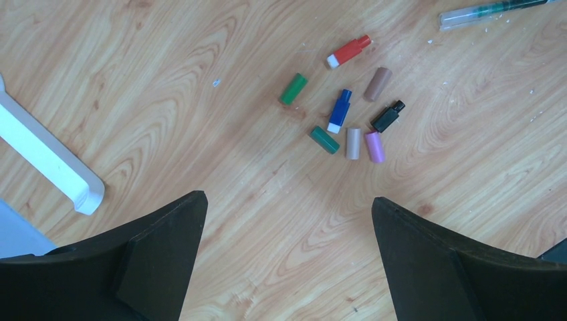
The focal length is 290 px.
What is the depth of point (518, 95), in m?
0.261
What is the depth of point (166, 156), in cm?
31.1
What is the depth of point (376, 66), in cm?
26.9
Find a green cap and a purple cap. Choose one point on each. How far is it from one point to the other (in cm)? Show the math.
Green cap: at (319, 135), depth: about 27.9 cm
Purple cap: at (372, 136), depth: about 27.3 cm
Offset in the image plane: about 5.0 cm
Depth offset = 27.9 - 27.3 = 0.6 cm
Straight-line distance = sqrt(offset in the image plane^2 + depth offset^2) = sqrt(5.0^2 + 0.6^2) = 5.0 cm
